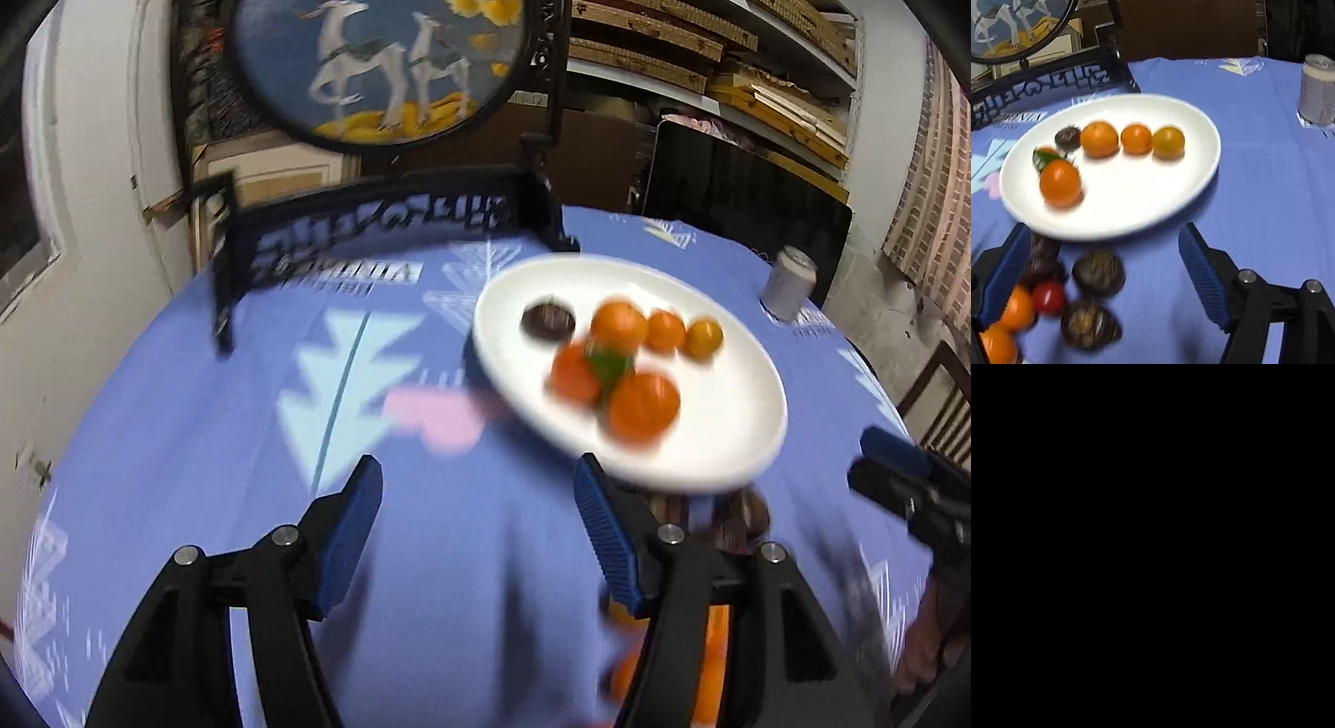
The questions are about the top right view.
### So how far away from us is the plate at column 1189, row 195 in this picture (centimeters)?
20 centimeters

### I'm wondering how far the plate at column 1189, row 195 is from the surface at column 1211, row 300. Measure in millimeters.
127 millimeters

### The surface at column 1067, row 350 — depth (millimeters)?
148 millimeters

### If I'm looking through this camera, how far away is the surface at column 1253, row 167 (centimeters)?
27 centimeters

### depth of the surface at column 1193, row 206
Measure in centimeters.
24 centimeters

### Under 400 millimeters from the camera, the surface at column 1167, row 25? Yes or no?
No

